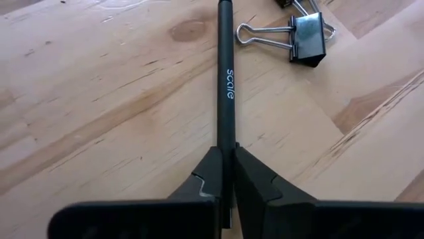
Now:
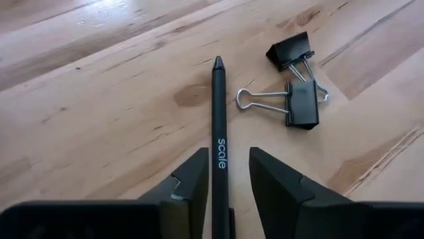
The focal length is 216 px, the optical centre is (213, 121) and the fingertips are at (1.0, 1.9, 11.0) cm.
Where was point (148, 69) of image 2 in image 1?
[141, 3]
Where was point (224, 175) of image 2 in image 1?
[232, 107]
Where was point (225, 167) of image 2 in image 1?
[233, 98]
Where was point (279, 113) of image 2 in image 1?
[282, 48]
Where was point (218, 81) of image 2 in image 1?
[226, 12]
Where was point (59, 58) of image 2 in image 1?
out of view
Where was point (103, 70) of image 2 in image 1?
[91, 4]
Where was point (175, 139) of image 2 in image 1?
[172, 73]
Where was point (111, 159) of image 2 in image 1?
[102, 93]
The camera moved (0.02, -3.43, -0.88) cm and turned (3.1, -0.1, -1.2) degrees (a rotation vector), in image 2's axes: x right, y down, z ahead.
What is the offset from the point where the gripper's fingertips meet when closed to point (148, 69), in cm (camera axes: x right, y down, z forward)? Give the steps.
Match in image 1: (141, 3)
Lens distortion: small
With the camera's turn undone = (141, 3) rotated by (-3.1, 0.1, 1.2) degrees = (146, 16)
Disparity in y = 16 - 69 = -53 px
Pixels from centre = 16 - 121 = -105 px
Depth = (focal length * move down - pixels from centre * move ahead) / disparity = (216 * (-3.43) - (-105) * (-0.88)) / (-53) = (-740.88 - 92.4) / (-53) = -833.28 / (-53) = 15.7 cm
Right of the camera = (x - centre x) * depth / focal length = (148 - 213) * 15.7 / 216 = -4.7 cm
Down from the camera = (y - centre y) * depth / focal length = (69 - 121) * 15.7 / 216 = -3.8 cm
From the fingertips = (right, down, depth) - fingertips = (-4.7, -3.8, 15.7) - (1.0, 1.9, 11.0) = (-5.7, -5.7, 4.7) cm
If I closed now, would that point be between the fingertips? no
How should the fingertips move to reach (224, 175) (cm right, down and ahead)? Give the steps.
Match in image 1: (232, 107)
Lens distortion: small
With the camera's turn undone = (232, 107) rotated by (-3.1, 0.1, 1.2) degrees = (233, 119)
Disparity in y = 119 - 175 = -56 px
Pixels from centre = 119 - 121 = -2 px
Depth = (focal length * move down - pixels from centre * move ahead) / disparity = (216 * (-3.43) - (-2) * (-0.88)) / (-56) = (-740.88 - 1.76) / (-56) = -742.64 / (-56) = 13.3 cm
Right of the camera = (x - centre x) * depth / focal length = (224 - 213) * 13.3 / 216 = 0.7 cm
Down from the camera = (y - centre y) * depth / focal length = (175 - 121) * 13.3 / 216 = 3.3 cm
From the fingertips = (right, down, depth) - fingertips = (0.7, 3.3, 13.3) - (1.0, 1.9, 11.0) = (-0.3, 1.4, 2.3) cm
If I closed now, would that point be between the fingertips? no
